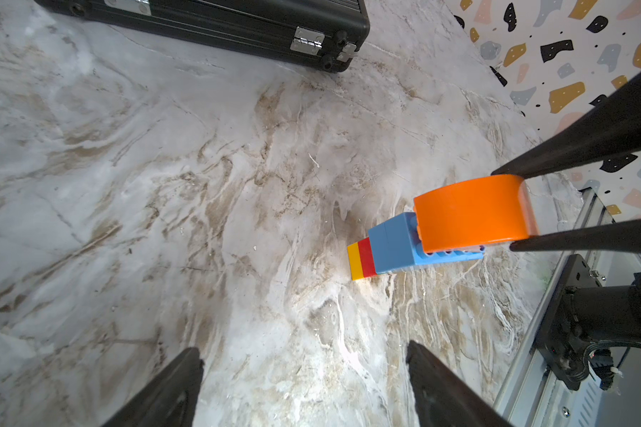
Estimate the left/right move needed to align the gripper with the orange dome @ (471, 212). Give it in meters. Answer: 0.084 to the right
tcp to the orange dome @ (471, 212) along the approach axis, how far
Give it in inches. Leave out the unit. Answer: 1.9
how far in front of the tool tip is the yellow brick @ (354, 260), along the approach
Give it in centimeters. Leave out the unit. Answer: 12.5
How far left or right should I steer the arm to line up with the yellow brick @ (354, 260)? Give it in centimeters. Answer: 4.7 to the right
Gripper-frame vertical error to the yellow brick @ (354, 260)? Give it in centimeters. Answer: 4.6 down
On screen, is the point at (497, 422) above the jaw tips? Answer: no
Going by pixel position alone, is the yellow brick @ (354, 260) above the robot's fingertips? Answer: yes
